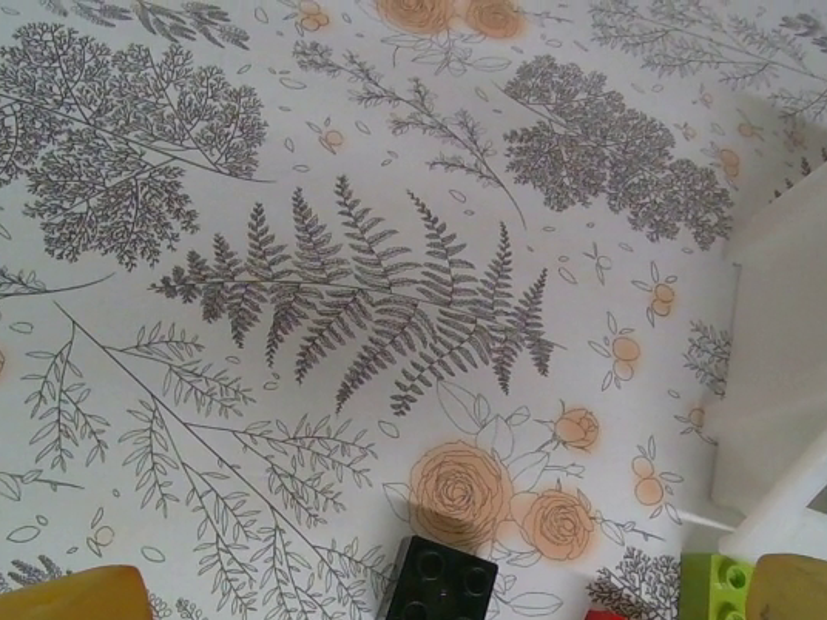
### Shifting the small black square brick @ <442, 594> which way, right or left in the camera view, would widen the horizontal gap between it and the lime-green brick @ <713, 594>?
left

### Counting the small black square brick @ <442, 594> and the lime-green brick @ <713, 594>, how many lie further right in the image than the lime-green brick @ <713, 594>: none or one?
none

